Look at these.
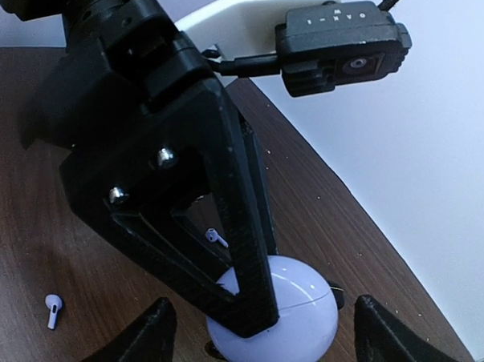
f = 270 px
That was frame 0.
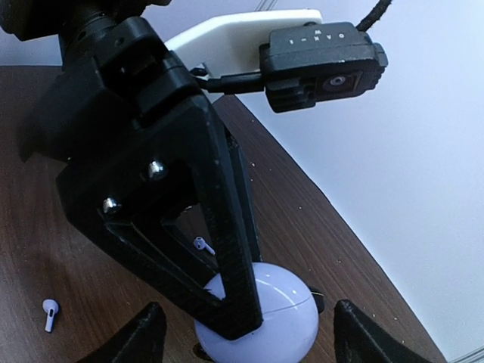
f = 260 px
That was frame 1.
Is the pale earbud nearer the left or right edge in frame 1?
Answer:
Left.
